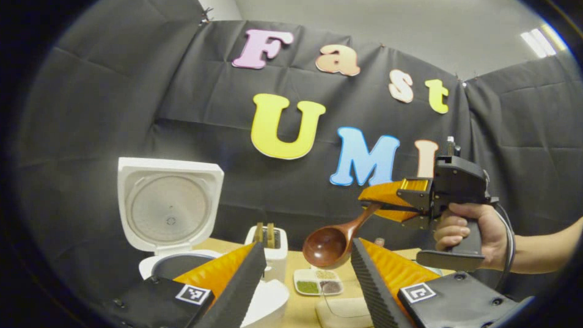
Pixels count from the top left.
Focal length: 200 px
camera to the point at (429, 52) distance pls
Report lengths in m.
I'd estimate 1.529 m.
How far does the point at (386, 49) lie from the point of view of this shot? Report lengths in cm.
Looks like 95.6 cm.
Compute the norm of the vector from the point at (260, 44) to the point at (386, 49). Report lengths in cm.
80.7 cm
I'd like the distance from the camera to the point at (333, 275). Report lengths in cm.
I'd estimate 65.9 cm.
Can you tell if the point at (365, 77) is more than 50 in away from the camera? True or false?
False
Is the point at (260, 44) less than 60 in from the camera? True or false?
True
